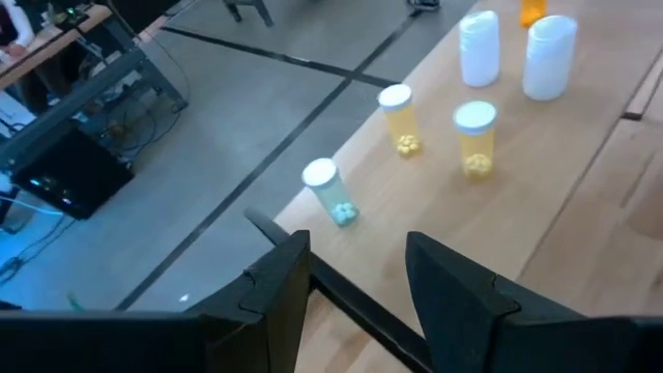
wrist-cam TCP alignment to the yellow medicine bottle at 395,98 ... right 3.8 cm, then up 3.2 cm
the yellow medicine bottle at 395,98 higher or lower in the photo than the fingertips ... higher
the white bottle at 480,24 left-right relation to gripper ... right
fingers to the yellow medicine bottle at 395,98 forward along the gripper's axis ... 18.0 cm
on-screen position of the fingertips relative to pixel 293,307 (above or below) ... above
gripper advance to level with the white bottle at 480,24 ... 22.5 cm
